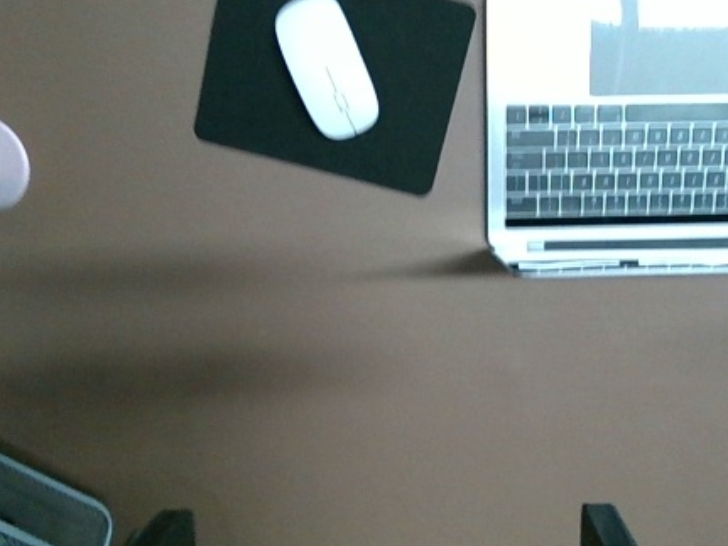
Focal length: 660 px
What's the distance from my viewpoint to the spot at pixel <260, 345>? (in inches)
23.7
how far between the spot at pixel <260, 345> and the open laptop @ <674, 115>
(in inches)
16.1
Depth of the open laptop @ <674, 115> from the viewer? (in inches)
20.3
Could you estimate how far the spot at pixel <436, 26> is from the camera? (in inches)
20.8
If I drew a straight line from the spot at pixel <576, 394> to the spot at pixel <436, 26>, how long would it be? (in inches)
13.5
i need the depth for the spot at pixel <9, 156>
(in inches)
22.6
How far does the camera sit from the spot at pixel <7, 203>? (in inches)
23.2
